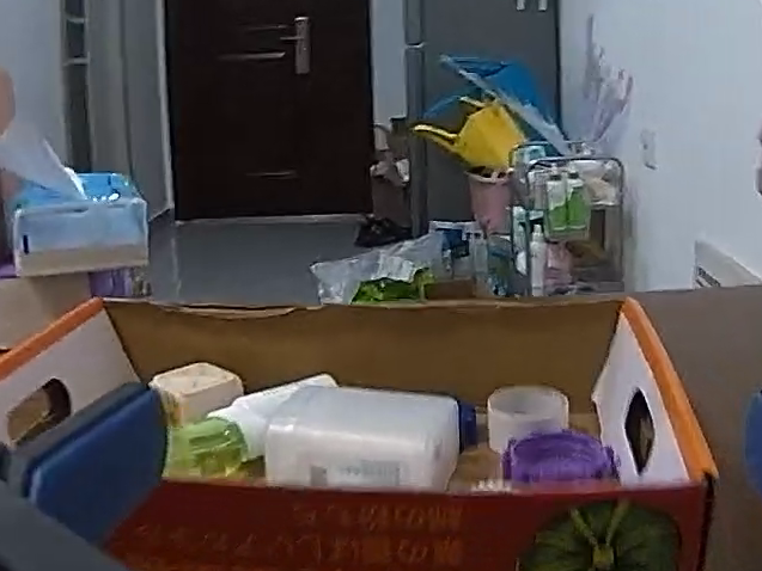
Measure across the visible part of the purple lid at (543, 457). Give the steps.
Physical size: about 5.4 cm
Endpoints: (502, 460), (612, 454)
Apparent size = sqrt((612 - 502)^2 + (460 - 454)^2) = 110 px
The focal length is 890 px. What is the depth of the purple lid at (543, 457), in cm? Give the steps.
Depth = focal length * physical size / apparent size = 890 * 5.4 / 110 = 43.7 cm
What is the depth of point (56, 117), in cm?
339.0
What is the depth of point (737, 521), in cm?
38.2
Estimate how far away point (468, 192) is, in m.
3.267
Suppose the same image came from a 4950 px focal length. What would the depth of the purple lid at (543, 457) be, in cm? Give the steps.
Depth = focal length * physical size / apparent size = 4950 * 5.4 / 110 = 243.0 cm
